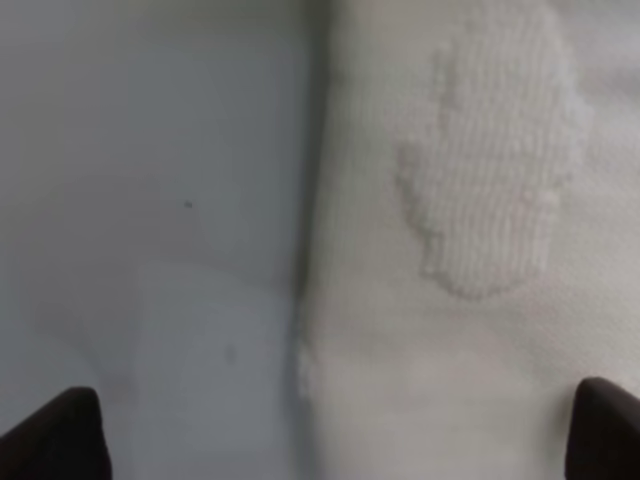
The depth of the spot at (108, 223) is 127 millimeters.
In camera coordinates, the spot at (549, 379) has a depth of 130 millimeters.
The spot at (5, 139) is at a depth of 122 millimeters.
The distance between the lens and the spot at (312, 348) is 131 millimeters.
